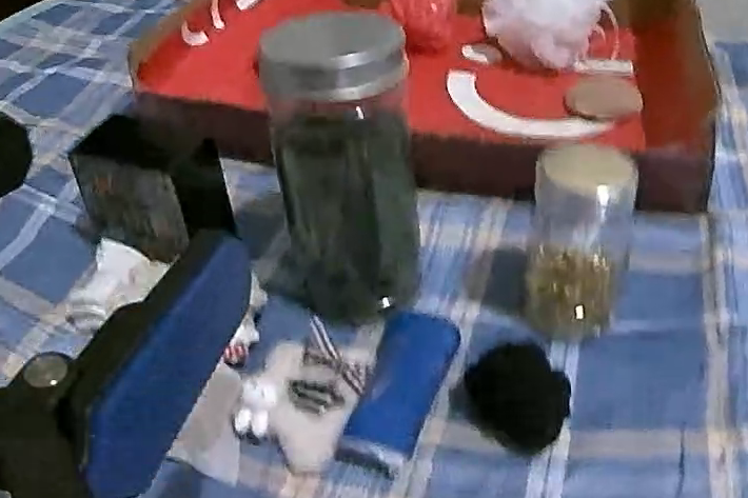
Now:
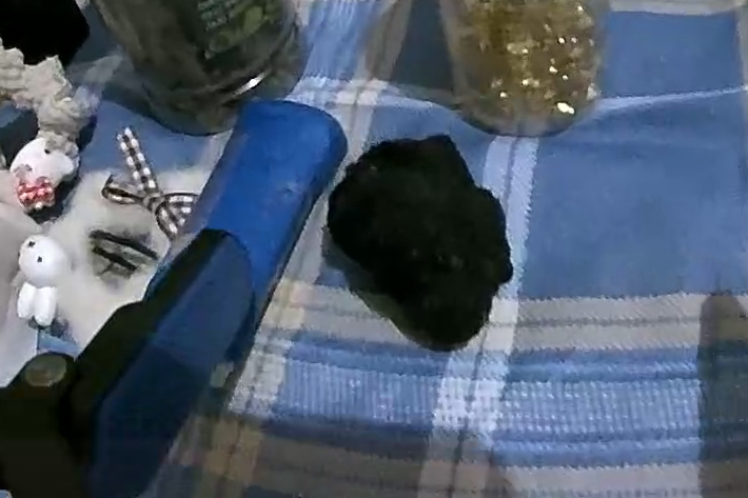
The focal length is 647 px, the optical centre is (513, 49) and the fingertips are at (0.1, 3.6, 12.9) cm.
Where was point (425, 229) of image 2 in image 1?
[534, 394]
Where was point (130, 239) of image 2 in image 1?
[322, 388]
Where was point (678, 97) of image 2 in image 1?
[663, 323]
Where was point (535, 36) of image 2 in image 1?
[583, 286]
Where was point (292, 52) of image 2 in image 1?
[416, 279]
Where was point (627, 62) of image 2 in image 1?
[633, 301]
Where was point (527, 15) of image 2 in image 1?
[578, 273]
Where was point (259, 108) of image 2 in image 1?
[403, 317]
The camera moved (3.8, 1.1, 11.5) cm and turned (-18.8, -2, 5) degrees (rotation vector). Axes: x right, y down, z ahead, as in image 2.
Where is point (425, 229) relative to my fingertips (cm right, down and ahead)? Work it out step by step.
In image 1: (534, 394)
Lens distortion: noticeable, but triangulation still works here
Corrected for the turn = (534, 394) rotated by (18.8, 2, -5) degrees = (572, 152)
Disparity in x = 572 - 425 = 147 px
Pixels from centre = 572 - 513 = 59 px
Depth = (focal length * move right - pixels from centre * move ahead) / disparity = (647 * 3.8 - 59 * 11.5) / 147 = (2458.6 - 678.5) / 147 = 1780.1 / 147 = 12.1 cm
Right of the camera = (x - centre x) * depth / focal length = (425 - 513) * 12.1 / 647 = -1.6 cm
Down from the camera = (y - centre y) * depth / focal length = (229 - 49) * 12.1 / 647 = 3.4 cm
Offset = (right, down, depth) - fingertips = (-1.6, 3.4, 12.1) - (0.1, 3.6, 12.9) = (-1.7, -0.2, -0.8) cm
Would the fingertips close on that exact spot? yes
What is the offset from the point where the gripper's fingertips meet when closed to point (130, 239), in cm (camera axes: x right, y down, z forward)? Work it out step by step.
In image 1: (322, 388)
Lens distortion: too large to triangulate
Depth: about 13.6 cm
Right of the camera: about -9.6 cm
Down from the camera: about 4.7 cm
Offset = (right, down, depth) - fingertips = (-9.6, 4.7, 13.6) - (0.1, 3.6, 12.9) = (-9.7, 1.1, 0.7) cm
Would the fingertips close on that exact spot? no
